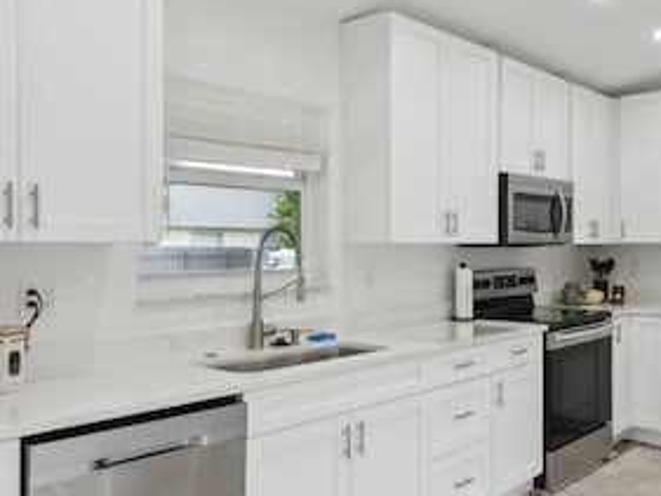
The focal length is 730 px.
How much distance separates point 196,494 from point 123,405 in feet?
1.21

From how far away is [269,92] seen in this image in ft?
11.0

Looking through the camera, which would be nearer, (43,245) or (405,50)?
(43,245)

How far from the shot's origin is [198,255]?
3.18 meters

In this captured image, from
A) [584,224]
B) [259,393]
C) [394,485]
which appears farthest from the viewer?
[584,224]

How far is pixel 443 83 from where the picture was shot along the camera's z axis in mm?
3691

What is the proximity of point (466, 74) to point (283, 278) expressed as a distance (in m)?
1.46

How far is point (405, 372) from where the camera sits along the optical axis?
302 cm

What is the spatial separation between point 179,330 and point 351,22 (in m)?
1.66

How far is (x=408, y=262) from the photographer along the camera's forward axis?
397 centimetres

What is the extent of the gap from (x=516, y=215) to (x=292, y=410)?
200 centimetres

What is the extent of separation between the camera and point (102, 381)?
8.33 feet

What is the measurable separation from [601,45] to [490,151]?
3.67 ft

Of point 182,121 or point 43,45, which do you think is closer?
point 43,45

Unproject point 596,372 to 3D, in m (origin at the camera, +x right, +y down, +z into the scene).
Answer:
(1.57, 0.74, 4.12)

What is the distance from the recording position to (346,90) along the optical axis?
11.9 feet

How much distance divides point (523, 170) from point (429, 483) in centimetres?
194

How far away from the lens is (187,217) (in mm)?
3154

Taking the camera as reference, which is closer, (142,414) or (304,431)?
(142,414)

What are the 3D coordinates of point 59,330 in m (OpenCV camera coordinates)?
(-0.87, 0.28, 2.72)

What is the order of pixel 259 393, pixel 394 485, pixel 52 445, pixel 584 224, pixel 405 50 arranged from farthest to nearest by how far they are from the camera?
pixel 584 224 > pixel 405 50 > pixel 394 485 > pixel 259 393 > pixel 52 445

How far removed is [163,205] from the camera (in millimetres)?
2863

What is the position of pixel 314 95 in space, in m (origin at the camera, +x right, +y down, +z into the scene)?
(-0.05, -0.71, 3.54)
